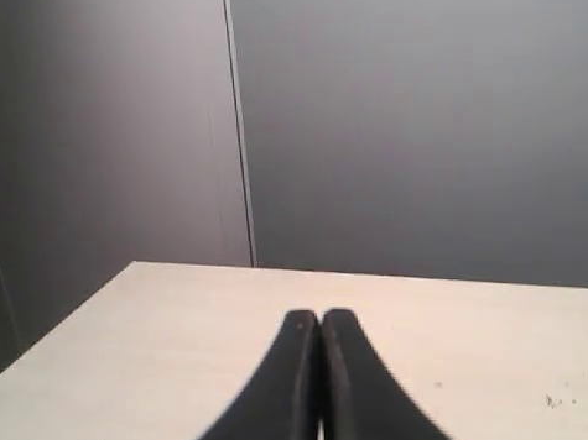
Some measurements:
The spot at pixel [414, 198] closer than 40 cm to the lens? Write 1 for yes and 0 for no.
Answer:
0
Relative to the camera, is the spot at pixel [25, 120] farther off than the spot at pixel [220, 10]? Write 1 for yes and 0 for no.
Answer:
1
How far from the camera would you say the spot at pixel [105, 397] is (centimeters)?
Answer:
The z-distance from the camera to the spot at pixel [105, 397] is 53.2 cm.
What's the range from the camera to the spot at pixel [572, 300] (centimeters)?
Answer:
The range from the camera to the spot at pixel [572, 300] is 64.6 cm.
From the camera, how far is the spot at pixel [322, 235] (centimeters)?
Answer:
The spot at pixel [322, 235] has a depth from the camera of 95.3 cm.
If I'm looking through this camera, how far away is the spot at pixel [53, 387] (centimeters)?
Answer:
Seen from the camera, the spot at pixel [53, 387] lies at a depth of 54.9 cm.
